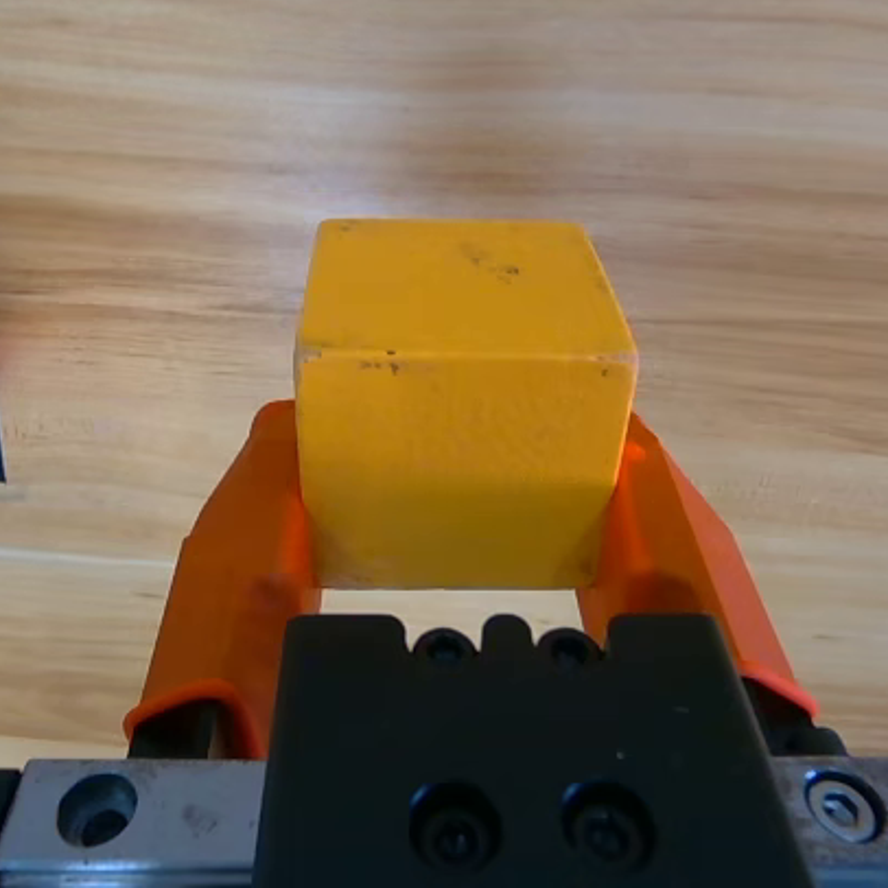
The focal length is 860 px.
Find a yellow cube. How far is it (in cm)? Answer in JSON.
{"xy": [464, 346], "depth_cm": 10.7}
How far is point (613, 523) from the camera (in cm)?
11.7
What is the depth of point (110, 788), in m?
0.078
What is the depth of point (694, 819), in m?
0.064
